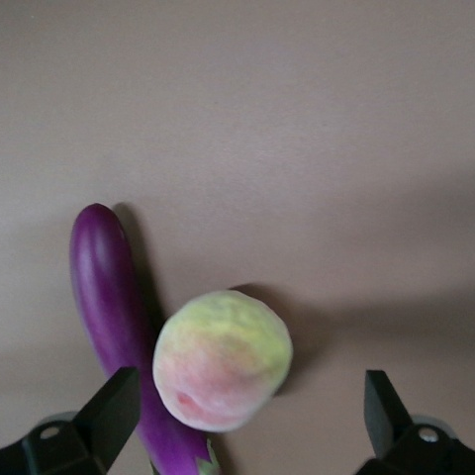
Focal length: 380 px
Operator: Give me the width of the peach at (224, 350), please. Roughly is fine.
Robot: Around 8 centimetres
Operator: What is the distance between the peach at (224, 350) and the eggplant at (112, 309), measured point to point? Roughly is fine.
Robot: Around 8 centimetres
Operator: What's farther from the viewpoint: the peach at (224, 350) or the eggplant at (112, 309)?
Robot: The eggplant
